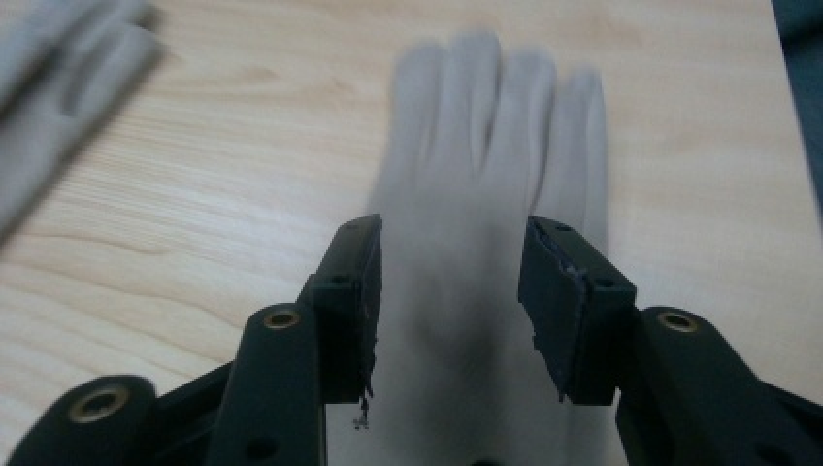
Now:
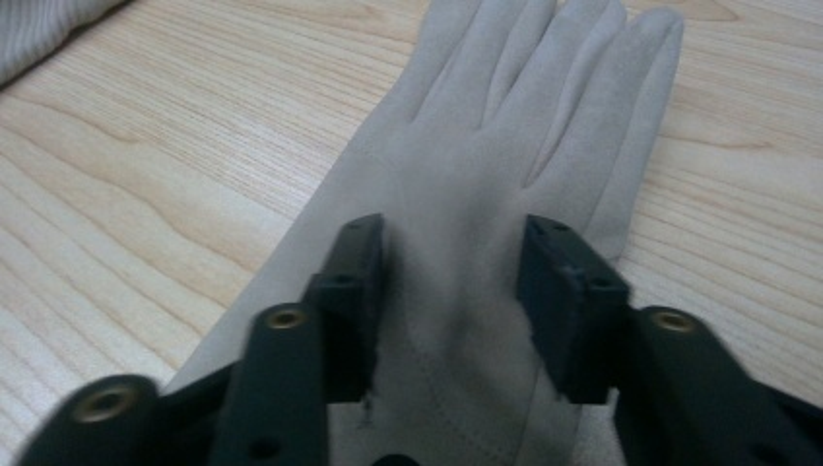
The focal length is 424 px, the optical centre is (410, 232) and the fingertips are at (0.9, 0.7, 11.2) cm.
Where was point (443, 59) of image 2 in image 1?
[422, 123]
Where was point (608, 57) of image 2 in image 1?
[558, 110]
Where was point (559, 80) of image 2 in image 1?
[525, 130]
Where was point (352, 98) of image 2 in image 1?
[351, 172]
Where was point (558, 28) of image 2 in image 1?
[510, 89]
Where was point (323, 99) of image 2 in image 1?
[326, 178]
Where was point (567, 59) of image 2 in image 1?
[524, 111]
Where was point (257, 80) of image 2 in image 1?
[259, 171]
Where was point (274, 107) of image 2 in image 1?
[284, 193]
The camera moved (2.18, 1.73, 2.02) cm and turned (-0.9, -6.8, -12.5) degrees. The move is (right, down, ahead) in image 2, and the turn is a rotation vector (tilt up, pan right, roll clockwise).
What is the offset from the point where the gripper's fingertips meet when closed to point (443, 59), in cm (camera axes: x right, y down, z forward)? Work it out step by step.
In image 1: (422, 123)
Lens distortion: small
Without the rotation = (422, 123) rotated by (0.9, 6.8, 12.5) degrees = (497, 125)
Parallax in y = 125 − 59 = 66 px
Pixels from centre = 125 − 232 = -107 px
Depth = (focal length × move down − pixels from centre × move ahead) / parallax = (424 × 1.73 − (-107) × 2.02) / 66 = (733.52 − (-216.14)) / 66 = 949.66 / 66 = 14.4 cm
Right of the camera = (x − centre x) × depth / focal length = (443 − 410) × 14.4 / 424 = 1.1 cm
Down from the camera = (y − centre y) × depth / focal length = (59 − 232) × 14.4 / 424 = -5.9 cm
From the fingertips = (right, down, depth) − fingertips = (1.1, -5.9, 14.4) − (0.9, 0.7, 11.2) = (0.2, -6.6, 3.2) cm
Between the fingers? no
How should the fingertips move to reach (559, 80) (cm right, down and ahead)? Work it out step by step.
In image 1: (525, 130)
Lens distortion: small
Without the rotation = (525, 130) rotated by (0.9, 6.8, 12.5) degrees = (603, 153)
Parallax in y = 153 − 80 = 73 px
Pixels from centre = 153 − 232 = -79 px
Depth = (focal length × move down − pixels from centre × move ahead) / parallax = (424 × 1.73 − (-79) × 2.02) / 73 = (733.52 − (-159.58)) / 73 = 893.1 / 73 = 12.2 cm
Right of the camera = (x − centre x) × depth / focal length = (559 − 410) × 12.2 / 424 = 4.3 cm
Down from the camera = (y − centre y) × depth / focal length = (80 − 232) × 12.2 / 424 = -4.4 cm
From the fingertips = (right, down, depth) − fingertips = (4.3, -4.4, 12.2) − (0.9, 0.7, 11.2) = (3.4, -5.1, 1.0) cm
Between the fingers? no
